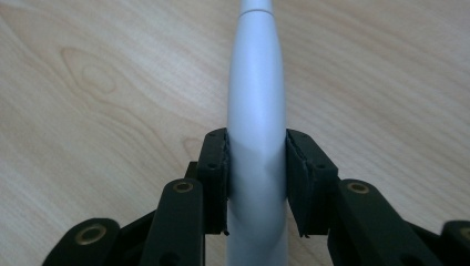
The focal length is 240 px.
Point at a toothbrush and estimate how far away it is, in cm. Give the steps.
Pixel: (256, 241)
Opposite edges: (228, 133), (285, 133)
Span in the image = 285 - 228 = 57 px
Physical span ≈ 2.2 cm
Distance = focal length · physical span / span in the image = 240 · 2.2 / 57 = 9.3 cm
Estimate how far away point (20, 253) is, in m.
0.13
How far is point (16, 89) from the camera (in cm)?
14.7
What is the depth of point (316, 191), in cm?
7.2
